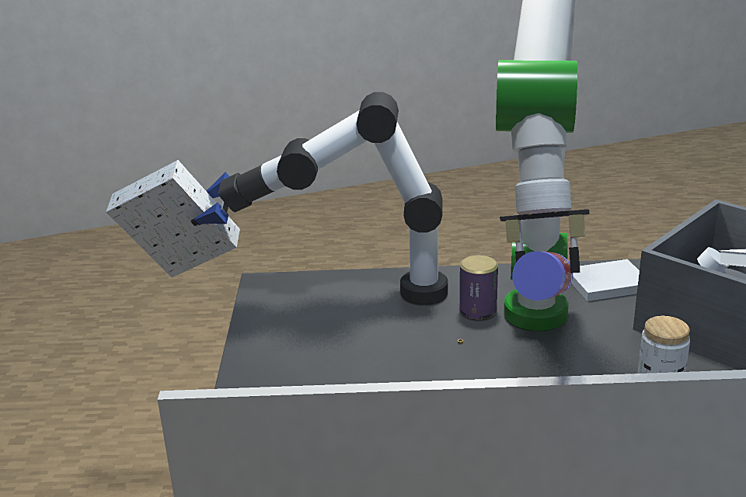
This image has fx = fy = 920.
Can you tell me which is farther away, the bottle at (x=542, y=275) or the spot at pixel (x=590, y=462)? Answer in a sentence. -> The spot at pixel (x=590, y=462) is more distant.
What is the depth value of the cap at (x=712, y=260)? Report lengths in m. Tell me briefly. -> 1.73 m, roughly.
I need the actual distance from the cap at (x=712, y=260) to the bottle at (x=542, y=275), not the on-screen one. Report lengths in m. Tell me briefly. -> Estimated: 0.75 m.
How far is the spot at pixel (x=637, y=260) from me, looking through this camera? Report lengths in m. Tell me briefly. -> About 2.01 m.
